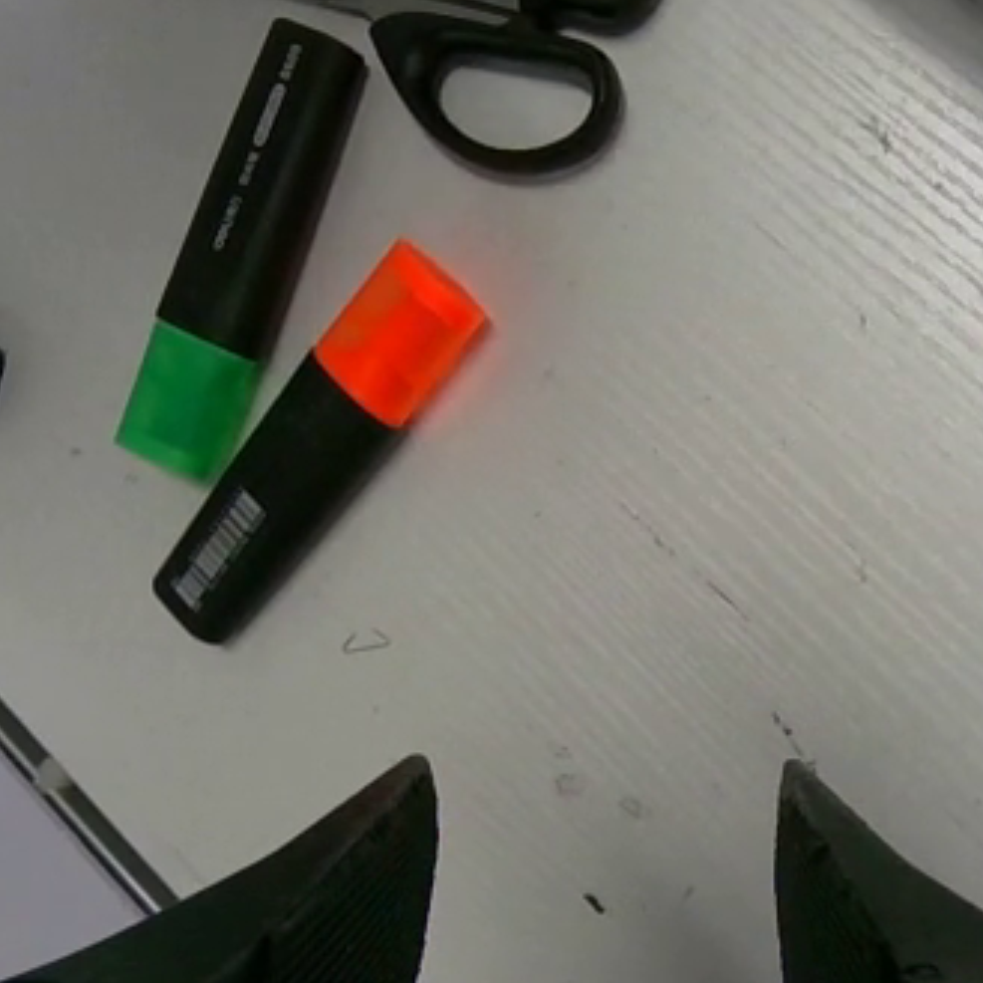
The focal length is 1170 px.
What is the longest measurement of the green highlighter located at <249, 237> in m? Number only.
0.105
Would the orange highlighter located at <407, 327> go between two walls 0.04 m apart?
Yes.
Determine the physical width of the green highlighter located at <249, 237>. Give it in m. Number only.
0.026
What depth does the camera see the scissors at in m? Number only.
0.256
